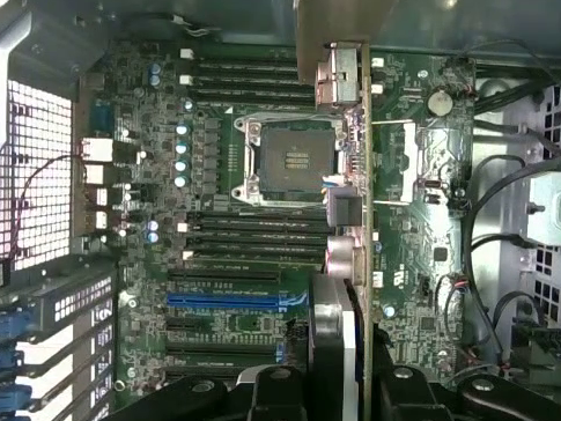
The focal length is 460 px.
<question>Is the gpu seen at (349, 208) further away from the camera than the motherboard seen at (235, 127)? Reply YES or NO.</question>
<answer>NO</answer>
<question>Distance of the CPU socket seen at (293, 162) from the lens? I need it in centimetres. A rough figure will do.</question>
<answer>36 cm</answer>
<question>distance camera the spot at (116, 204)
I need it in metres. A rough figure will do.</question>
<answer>0.37 m</answer>
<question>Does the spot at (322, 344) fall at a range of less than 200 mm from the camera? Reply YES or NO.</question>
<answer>YES</answer>
